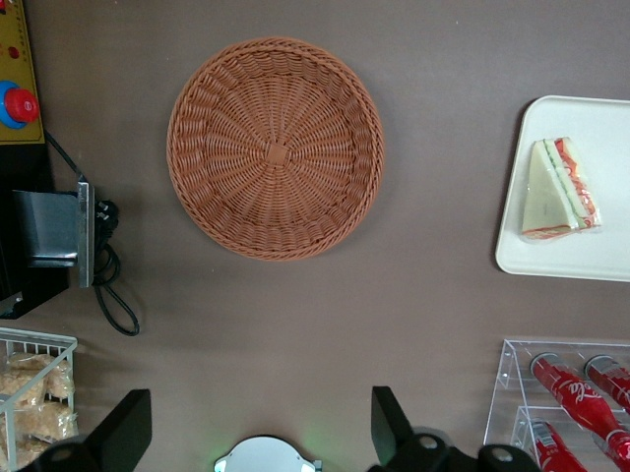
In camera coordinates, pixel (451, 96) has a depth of 541 mm.
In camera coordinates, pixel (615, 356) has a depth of 642 mm.
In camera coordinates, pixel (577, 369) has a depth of 650 mm.
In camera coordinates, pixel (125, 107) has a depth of 554 mm.
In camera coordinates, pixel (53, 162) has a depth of 577 mm.
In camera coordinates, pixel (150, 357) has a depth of 663 mm.
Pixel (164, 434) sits 703 mm from the camera.
